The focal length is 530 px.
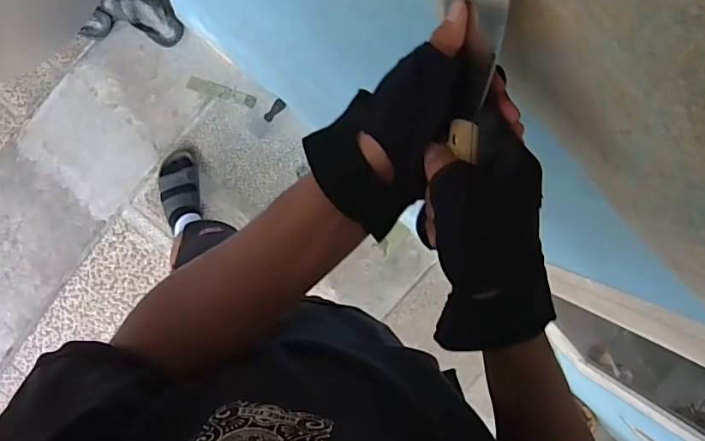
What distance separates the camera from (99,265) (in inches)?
54.88

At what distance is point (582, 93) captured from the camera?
1.090 feet

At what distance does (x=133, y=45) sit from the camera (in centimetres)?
133.6

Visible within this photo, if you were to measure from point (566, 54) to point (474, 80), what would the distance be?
0.065 metres

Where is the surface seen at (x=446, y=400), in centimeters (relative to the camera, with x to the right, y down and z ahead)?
(7.1, 13.2, 37.2)

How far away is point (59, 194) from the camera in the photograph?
133.7 centimetres

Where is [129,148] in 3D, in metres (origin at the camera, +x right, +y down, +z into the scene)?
(-0.622, -0.205, 1.375)

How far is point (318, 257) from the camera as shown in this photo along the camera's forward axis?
370 millimetres

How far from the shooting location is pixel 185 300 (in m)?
0.373

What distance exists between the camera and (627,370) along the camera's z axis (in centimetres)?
181.9

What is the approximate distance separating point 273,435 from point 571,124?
0.996 feet

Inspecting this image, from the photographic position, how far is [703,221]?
326 millimetres

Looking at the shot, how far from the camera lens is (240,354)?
0.382 meters

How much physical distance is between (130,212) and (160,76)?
395 millimetres

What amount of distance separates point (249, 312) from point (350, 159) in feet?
0.433

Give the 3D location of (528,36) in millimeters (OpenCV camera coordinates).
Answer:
(120, -124, 328)
